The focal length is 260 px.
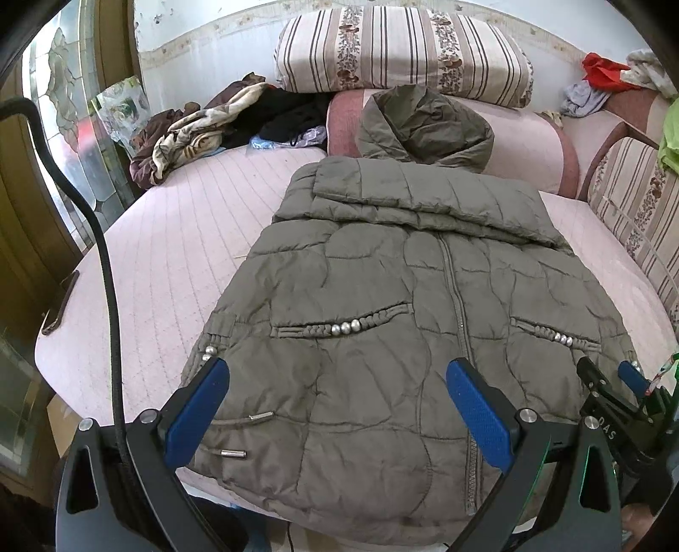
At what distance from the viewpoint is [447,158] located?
1.633 feet

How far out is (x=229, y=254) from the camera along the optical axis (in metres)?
0.370

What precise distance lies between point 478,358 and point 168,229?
1.832 ft

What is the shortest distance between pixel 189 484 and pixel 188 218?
0.472 metres

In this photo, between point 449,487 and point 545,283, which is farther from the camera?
point 545,283

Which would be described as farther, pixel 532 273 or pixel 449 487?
pixel 532 273

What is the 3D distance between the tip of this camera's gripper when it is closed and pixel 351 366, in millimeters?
91

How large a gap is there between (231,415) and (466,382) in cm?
16.9

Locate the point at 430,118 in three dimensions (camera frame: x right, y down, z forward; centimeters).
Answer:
(20.9, -37.0, 47.6)

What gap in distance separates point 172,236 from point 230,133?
52.1cm

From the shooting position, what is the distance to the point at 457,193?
35.8 centimetres

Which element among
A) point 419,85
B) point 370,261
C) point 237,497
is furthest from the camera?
point 419,85

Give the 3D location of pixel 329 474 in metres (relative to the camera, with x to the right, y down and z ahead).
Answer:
(-0.006, 0.133, 0.147)

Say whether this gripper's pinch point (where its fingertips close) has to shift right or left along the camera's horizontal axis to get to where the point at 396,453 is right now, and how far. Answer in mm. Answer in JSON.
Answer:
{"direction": "right", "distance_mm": 41}

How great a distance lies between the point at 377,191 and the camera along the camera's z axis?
364 millimetres

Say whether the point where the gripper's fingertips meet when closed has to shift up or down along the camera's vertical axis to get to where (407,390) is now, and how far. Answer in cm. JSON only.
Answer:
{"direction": "down", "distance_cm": 4.7}

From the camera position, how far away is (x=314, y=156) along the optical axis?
2.155ft

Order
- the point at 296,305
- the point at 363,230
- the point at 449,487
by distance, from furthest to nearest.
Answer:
the point at 363,230 → the point at 296,305 → the point at 449,487

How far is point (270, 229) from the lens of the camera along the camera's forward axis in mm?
344

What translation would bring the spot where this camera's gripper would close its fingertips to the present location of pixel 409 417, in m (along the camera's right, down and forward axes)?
(0.053, 0.064, 0.039)

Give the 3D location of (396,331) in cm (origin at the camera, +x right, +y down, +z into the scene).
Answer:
(5.2, 4.2, 22.7)

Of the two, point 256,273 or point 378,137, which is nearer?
point 256,273

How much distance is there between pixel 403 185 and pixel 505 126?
0.496m

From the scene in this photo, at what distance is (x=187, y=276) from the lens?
0.341m

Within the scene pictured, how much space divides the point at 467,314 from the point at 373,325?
10.2 cm

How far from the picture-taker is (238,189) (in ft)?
1.739

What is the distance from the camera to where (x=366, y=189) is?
14.44 inches
